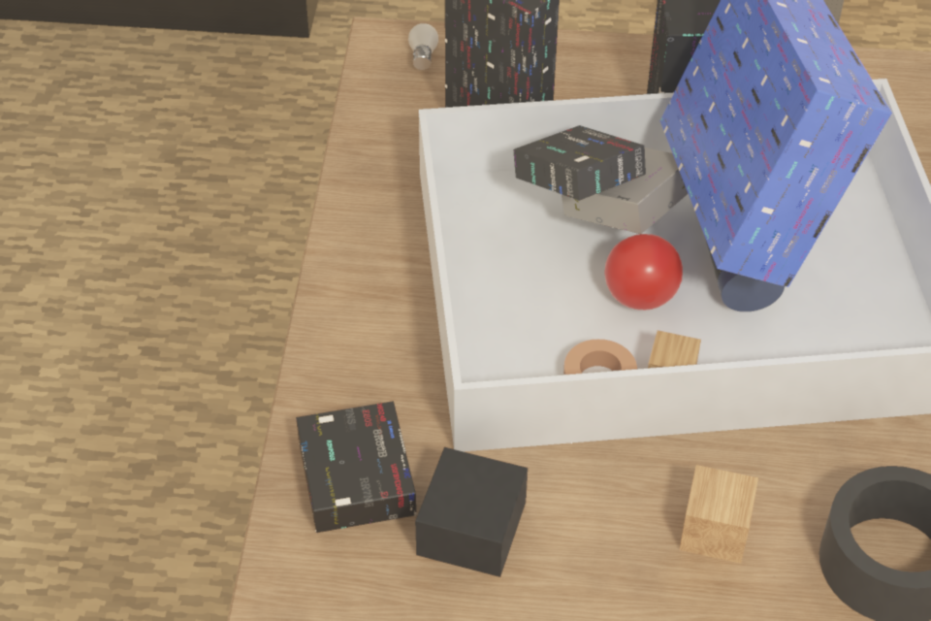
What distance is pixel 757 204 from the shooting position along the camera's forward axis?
1188 mm

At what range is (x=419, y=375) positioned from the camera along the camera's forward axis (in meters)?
1.30

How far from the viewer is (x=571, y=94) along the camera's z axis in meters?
1.52

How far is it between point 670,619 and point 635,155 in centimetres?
37.8

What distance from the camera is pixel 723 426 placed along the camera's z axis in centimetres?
126.4

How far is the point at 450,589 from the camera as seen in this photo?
1.17 meters

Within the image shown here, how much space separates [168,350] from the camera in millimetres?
2549

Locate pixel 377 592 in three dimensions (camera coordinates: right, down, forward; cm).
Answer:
(-6.2, 19.8, 117.2)

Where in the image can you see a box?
[356, 467]

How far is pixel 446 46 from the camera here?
1432mm

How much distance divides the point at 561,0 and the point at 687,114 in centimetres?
182.6

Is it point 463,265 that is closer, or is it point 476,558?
point 476,558

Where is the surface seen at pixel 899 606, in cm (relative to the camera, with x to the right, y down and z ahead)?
(29.6, 20.2, 114.0)

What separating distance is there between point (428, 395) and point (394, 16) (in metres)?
1.90

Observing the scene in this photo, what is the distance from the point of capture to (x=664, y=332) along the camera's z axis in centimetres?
128.3

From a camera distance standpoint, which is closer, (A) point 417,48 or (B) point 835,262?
(B) point 835,262

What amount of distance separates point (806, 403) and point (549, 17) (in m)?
0.38

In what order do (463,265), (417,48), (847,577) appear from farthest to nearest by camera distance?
(417,48), (463,265), (847,577)
